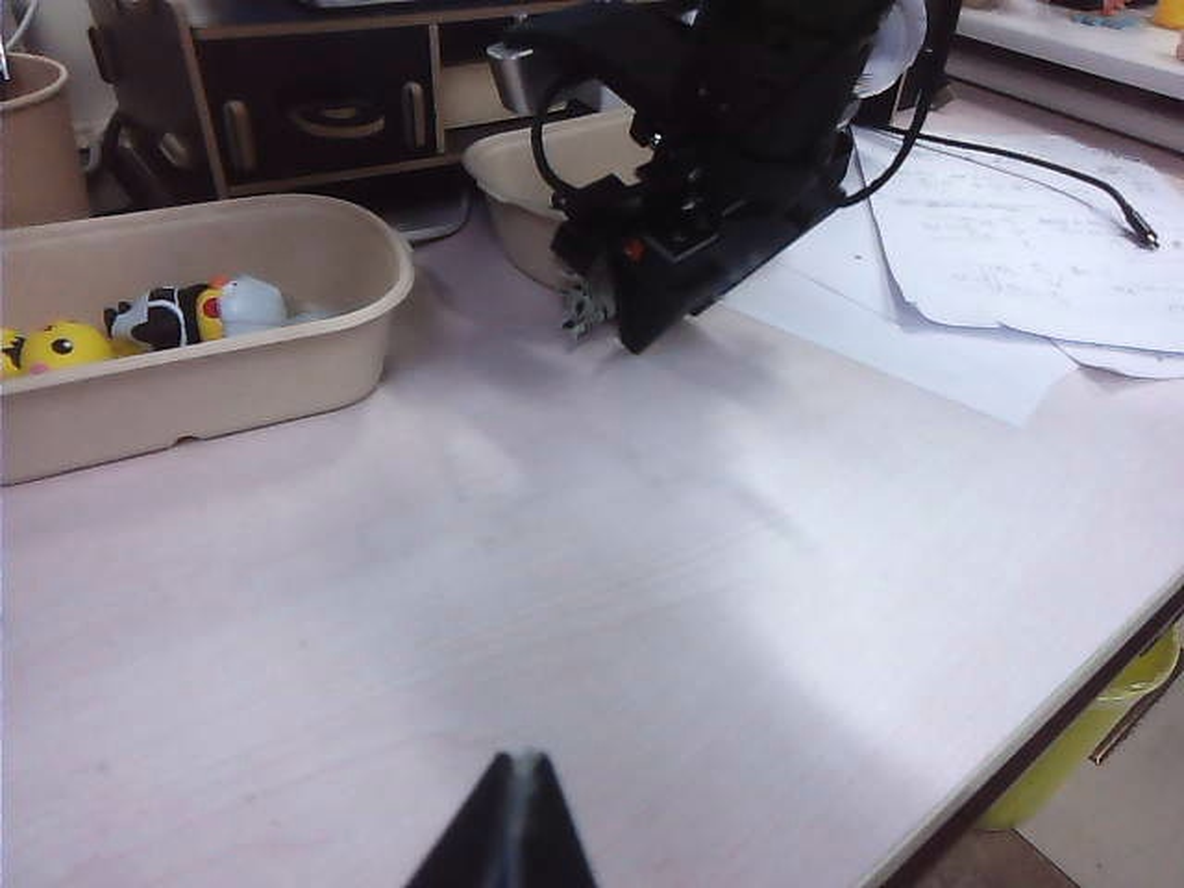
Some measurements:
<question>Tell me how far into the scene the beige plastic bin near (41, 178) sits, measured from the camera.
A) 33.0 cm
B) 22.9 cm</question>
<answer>A) 33.0 cm</answer>
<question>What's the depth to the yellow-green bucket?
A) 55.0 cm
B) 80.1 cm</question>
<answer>B) 80.1 cm</answer>
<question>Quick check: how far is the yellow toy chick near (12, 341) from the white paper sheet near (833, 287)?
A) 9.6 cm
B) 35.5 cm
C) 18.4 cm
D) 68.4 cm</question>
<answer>B) 35.5 cm</answer>
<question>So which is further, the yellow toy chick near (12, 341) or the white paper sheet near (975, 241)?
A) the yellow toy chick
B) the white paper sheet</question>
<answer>B) the white paper sheet</answer>
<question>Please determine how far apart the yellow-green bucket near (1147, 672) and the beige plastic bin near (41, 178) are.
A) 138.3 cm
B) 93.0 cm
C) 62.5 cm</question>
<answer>B) 93.0 cm</answer>
